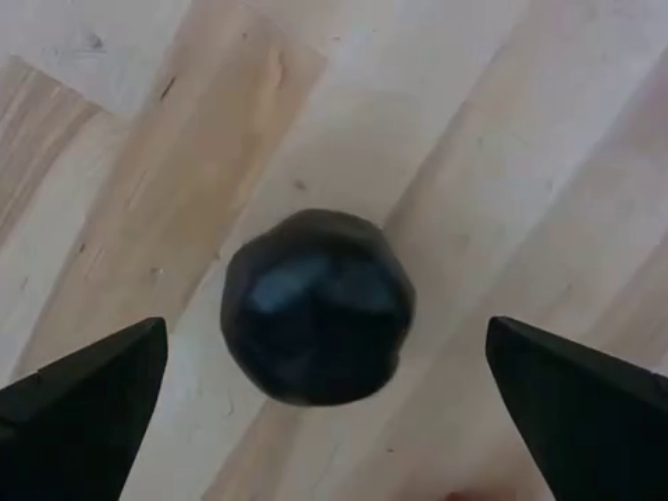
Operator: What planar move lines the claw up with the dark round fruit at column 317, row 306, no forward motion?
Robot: Left 0.3 cm / up 0.4 cm.
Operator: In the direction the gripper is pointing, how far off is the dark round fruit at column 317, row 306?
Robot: 0.6 cm.
